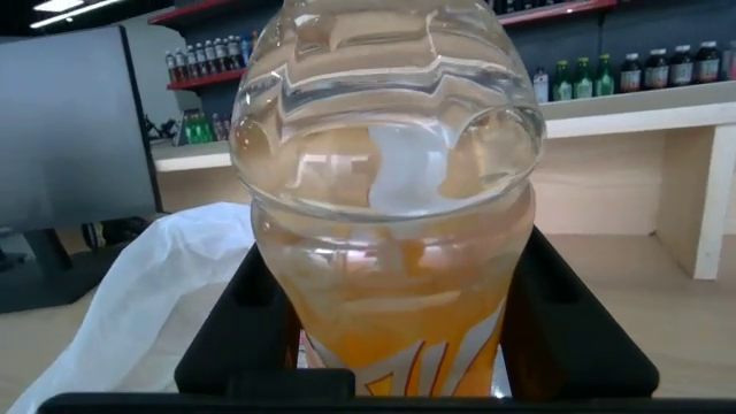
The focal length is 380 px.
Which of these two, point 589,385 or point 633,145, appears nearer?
point 589,385

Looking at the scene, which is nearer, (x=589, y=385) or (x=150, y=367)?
(x=589, y=385)

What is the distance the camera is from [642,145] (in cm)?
42.7

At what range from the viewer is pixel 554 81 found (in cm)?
156.7

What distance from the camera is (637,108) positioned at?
14.10 inches

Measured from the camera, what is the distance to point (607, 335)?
0.231 feet

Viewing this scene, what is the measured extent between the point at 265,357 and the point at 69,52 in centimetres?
67.4

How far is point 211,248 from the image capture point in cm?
43.3

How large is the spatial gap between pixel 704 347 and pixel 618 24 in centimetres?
163.2

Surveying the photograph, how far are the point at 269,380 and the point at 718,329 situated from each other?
40.0 cm

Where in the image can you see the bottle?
(385, 219)

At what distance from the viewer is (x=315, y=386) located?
0.199 feet

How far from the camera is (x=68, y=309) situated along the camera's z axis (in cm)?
54.2

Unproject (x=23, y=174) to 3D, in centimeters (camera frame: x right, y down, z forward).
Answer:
(-53.6, -5.0, 58.7)

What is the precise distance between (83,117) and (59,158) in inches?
3.00

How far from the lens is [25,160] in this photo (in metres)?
0.584

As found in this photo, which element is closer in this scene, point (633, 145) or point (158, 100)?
point (633, 145)

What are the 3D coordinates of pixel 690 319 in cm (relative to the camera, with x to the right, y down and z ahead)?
(27.9, 9.7, 32.4)
